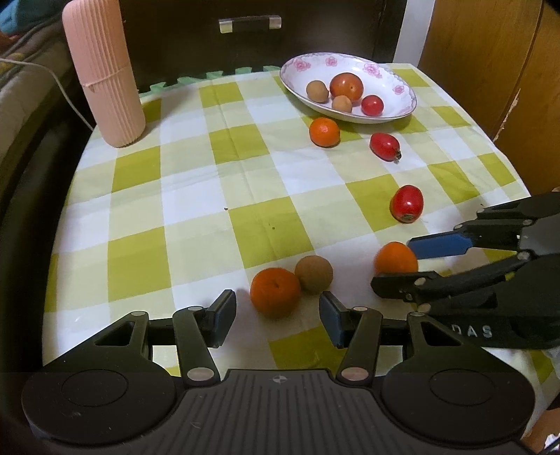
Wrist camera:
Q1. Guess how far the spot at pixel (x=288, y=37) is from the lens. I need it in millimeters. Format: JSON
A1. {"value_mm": 326}

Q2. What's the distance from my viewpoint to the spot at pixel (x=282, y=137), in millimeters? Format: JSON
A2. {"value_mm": 270}

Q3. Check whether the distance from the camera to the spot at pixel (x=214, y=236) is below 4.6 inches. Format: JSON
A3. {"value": false}

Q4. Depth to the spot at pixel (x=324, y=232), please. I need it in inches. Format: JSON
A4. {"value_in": 8.3}

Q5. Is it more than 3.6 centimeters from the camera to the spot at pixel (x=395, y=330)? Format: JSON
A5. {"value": true}

